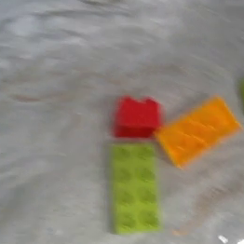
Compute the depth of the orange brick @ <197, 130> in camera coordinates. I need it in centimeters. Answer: About 28.2 centimeters.
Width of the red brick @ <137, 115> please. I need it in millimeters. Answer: About 34 millimeters.
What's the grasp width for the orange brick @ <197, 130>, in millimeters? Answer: About 31 millimeters.
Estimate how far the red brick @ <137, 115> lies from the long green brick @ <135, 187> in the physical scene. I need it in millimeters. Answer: About 51 millimeters.
